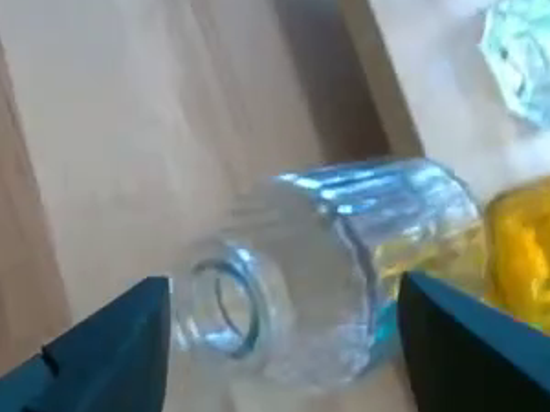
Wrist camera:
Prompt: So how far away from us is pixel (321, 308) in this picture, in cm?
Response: 13.7 centimeters

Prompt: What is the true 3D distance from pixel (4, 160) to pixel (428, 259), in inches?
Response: 4.4 inches

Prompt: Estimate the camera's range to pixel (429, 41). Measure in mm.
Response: 238 millimeters

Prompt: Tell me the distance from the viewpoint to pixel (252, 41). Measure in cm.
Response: 23.3 centimeters

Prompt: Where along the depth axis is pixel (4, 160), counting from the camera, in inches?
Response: 5.8 inches

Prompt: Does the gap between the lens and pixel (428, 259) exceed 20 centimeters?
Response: Nope

